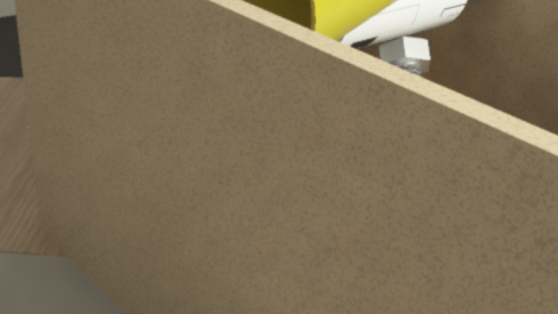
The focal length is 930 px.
does the camera sit more than 50 centimetres from the spot at column 517, row 45
yes

Find out if the spot at column 485, row 71 is farther than 45 centimetres from the camera
yes

Nearer to camera: the spot at column 128, row 224, or the spot at column 489, row 12?
spot at column 128, row 224

In terms of depth, which comes first from the camera: the spot at column 529, row 37 or the spot at column 455, row 293?
spot at column 455, row 293

What's the depth to the spot at column 347, row 124 in centimeters?
33.9

what is distance between the spot at column 529, row 37 and the spot at column 489, row 12
(in centimeters)
3.4

